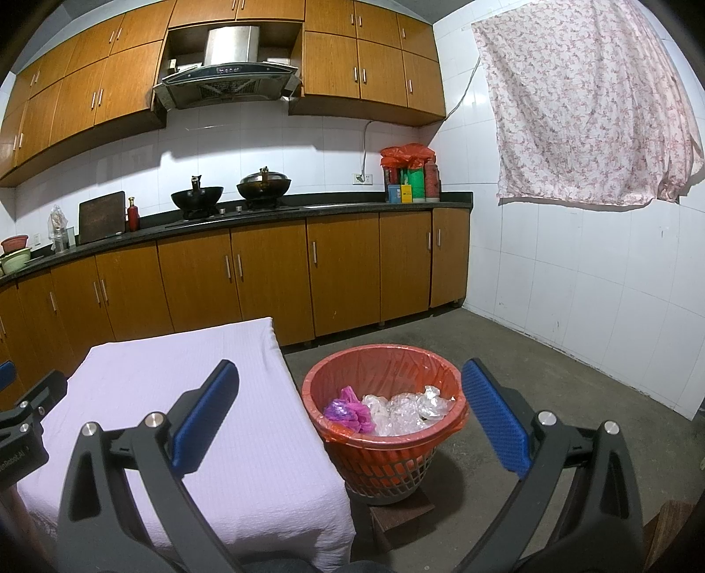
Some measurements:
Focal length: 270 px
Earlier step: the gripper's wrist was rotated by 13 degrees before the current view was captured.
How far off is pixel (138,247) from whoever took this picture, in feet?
3 feet
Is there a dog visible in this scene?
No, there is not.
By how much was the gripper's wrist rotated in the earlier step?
The gripper's wrist was rotated by 13 degrees.
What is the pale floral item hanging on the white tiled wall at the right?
It is a curtain made of floral-patterned fabric.
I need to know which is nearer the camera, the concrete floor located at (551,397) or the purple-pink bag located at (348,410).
the purple-pink bag
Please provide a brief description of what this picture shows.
The picture shows a kitchen with wooden cabinets, a dark countertop, a table covered with a pale cloth, and a lined basket on the floor, viewed past the jaws of a gripper.
